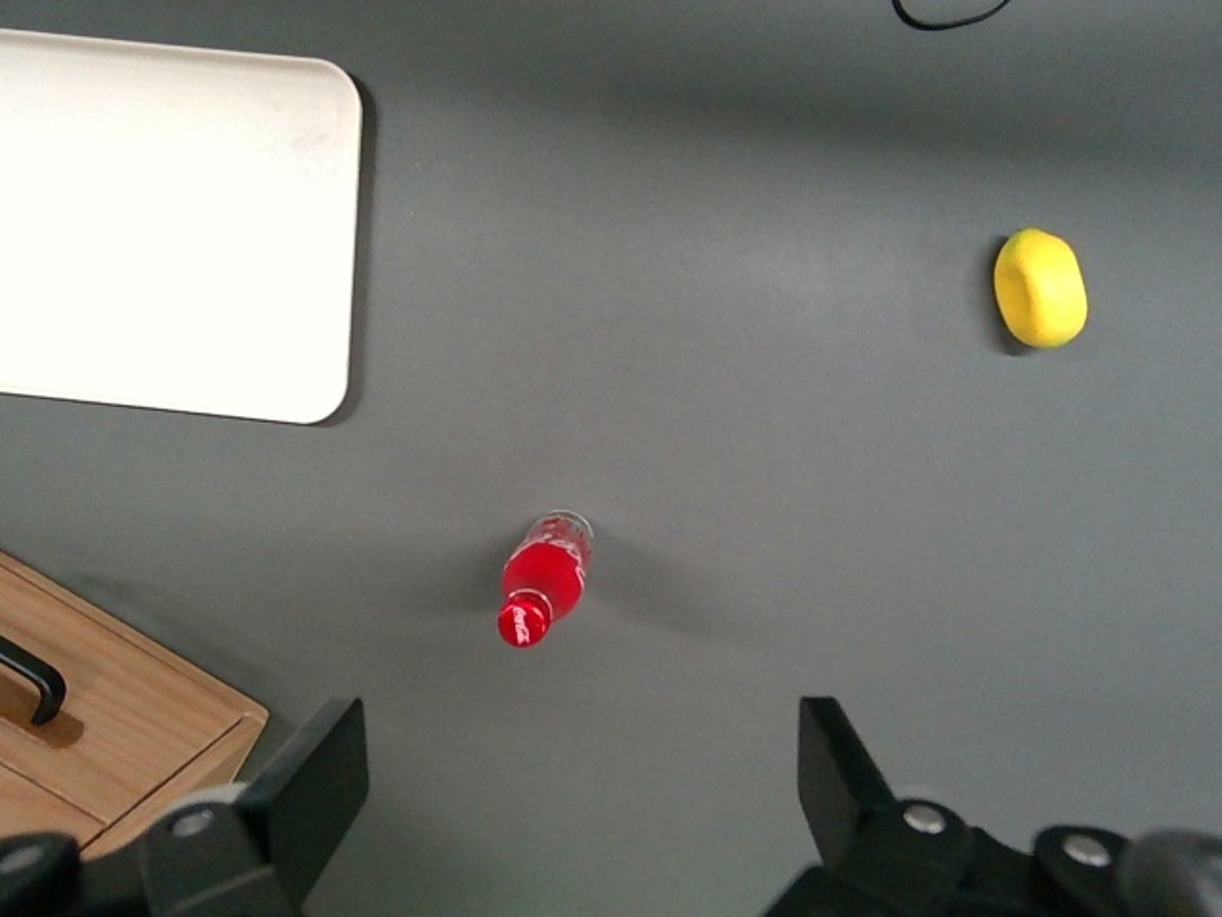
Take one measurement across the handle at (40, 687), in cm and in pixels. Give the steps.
True span ~ 5.0 cm
Opposite edges: (19, 646), (54, 714)
Span in the image = sqrt((54 - 19)**2 + (714 - 646)**2) = 76 px
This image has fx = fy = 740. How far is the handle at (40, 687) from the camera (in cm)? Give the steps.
Depth = focal length * true span / span in the image = 740 * 5.0 / 76 = 48.7 cm
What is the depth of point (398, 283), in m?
0.57
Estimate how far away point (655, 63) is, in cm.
54.1
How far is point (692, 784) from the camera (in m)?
0.61
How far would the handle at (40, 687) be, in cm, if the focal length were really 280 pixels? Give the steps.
Depth = focal length * true span / span in the image = 280 * 5.0 / 76 = 18.4 cm
